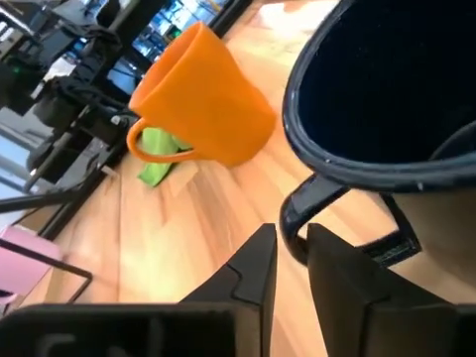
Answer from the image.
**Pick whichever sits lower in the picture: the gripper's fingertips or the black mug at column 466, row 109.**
The gripper's fingertips.

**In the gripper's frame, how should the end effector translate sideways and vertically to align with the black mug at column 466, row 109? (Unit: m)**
0.080 meters right; 0.035 meters up.

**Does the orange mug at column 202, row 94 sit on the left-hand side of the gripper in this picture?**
Yes.

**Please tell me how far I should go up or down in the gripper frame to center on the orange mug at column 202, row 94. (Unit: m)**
0.032 meters up.

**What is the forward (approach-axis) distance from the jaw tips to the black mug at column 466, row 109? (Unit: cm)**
Approximately 5.0 centimeters.

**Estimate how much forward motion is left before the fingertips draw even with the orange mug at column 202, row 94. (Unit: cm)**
Approximately 14.6 centimeters.

